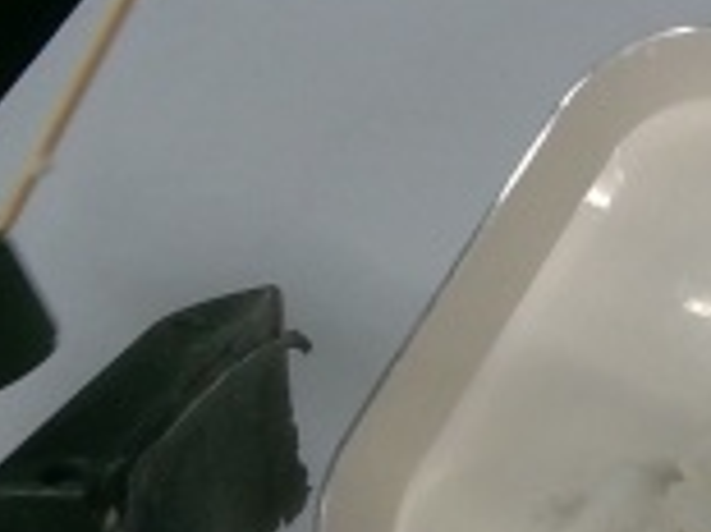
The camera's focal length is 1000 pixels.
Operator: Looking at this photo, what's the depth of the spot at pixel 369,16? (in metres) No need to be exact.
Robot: 0.34 m
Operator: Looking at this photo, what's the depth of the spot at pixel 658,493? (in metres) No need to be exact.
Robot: 0.18 m
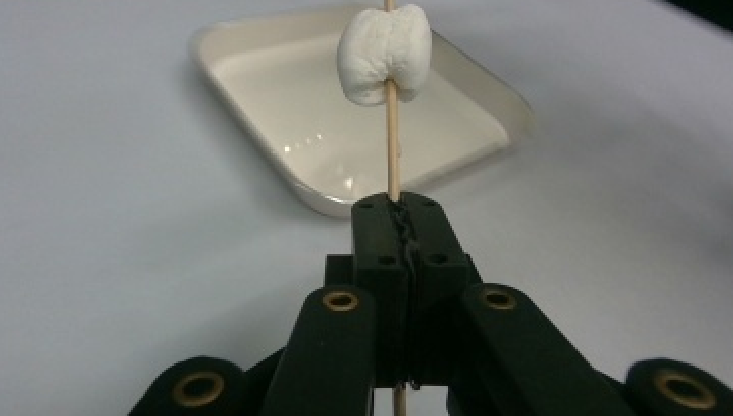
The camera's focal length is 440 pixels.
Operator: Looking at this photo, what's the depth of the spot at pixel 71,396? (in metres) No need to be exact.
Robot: 0.13 m
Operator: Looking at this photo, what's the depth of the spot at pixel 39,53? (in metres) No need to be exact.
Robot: 0.23 m
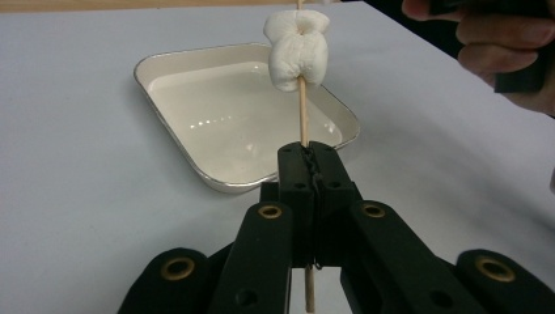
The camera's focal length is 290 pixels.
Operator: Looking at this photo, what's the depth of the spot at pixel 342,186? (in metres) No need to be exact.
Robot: 0.08 m
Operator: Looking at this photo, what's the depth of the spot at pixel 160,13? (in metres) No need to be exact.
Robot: 0.33 m
